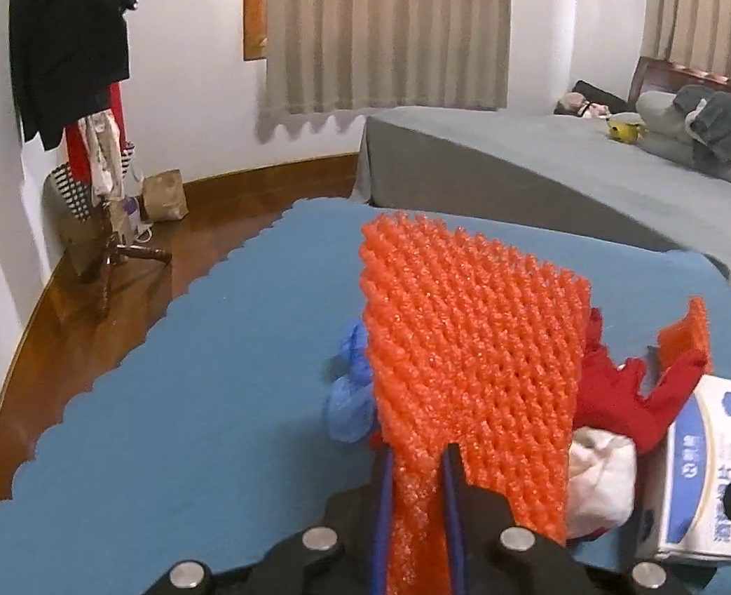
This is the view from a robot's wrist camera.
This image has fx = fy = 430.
(1) Please tell me the depth of the surface at (284, 149) as seen from the camera.
Solution: about 2.39 meters
(2) Estimate the camera's range to the surface at (584, 165).
Solution: about 1.09 meters
(3) Tell me the distance from the viewpoint to the surface at (493, 508).
Solution: about 0.08 meters
(4) Tell which is farther away: the surface at (78, 351) or the surface at (199, 128).
Solution: the surface at (199, 128)
